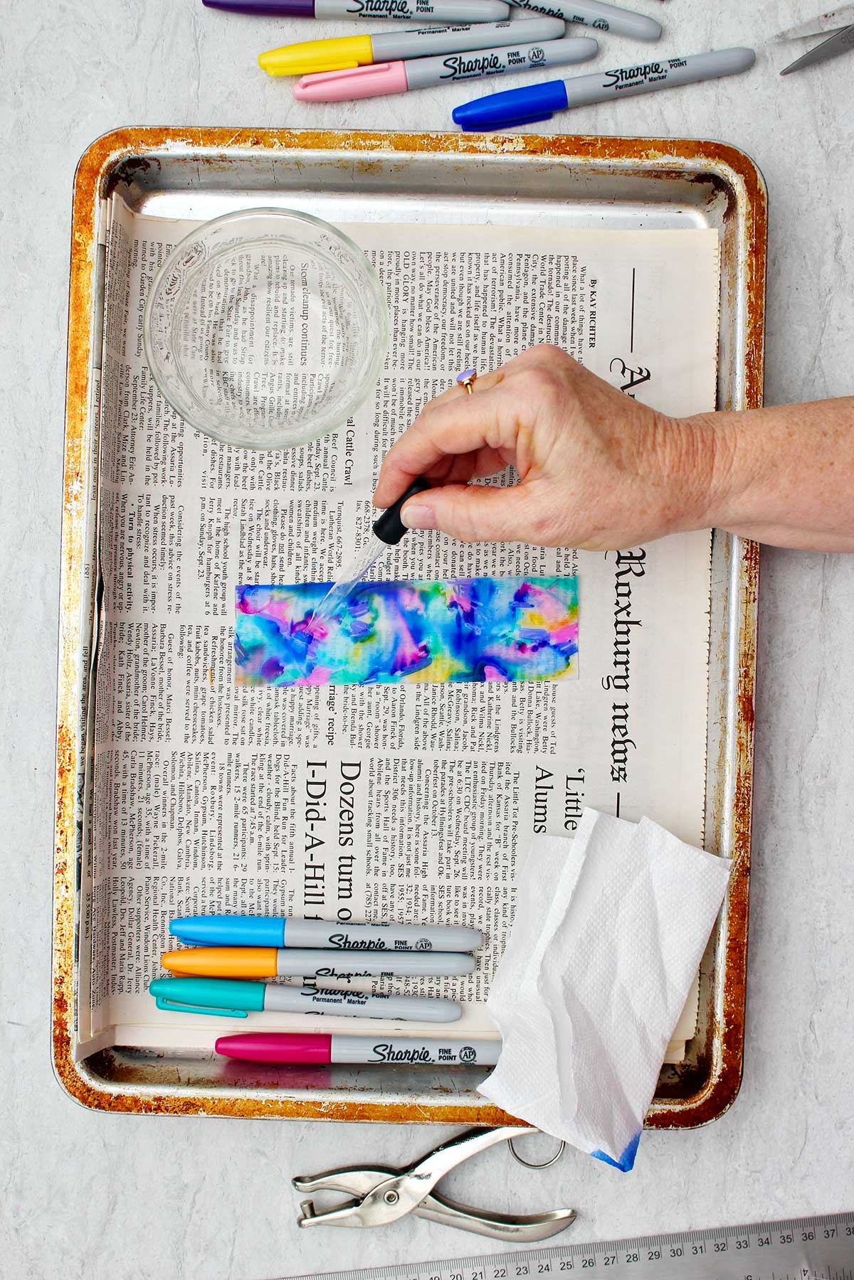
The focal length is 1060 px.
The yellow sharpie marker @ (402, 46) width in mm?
12 millimeters
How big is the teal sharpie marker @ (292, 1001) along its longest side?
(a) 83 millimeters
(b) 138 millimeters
b
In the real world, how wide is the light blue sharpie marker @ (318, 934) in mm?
11 millimeters
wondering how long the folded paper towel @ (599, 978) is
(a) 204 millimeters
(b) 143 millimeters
b
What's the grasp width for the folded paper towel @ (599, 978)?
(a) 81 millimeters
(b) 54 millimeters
a
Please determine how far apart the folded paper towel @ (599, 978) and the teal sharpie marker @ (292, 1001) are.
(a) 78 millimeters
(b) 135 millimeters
b
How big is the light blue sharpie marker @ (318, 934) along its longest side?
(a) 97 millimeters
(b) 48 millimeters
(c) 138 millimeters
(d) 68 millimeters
c
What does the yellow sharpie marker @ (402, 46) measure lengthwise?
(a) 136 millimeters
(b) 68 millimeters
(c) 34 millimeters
a
